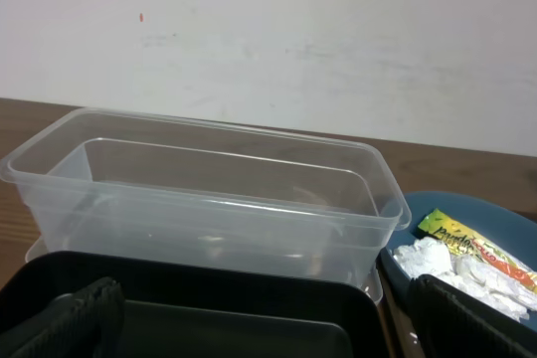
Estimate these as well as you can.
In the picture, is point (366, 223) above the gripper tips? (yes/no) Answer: Yes.
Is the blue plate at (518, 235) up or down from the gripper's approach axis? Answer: It's down.
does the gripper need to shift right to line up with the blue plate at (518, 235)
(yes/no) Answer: Yes.
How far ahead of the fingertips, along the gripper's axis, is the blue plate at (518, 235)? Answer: Still 0.217 metres.
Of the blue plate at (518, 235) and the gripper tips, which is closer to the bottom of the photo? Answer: The gripper tips are closer to the bottom edge than the blue plate at (518, 235).
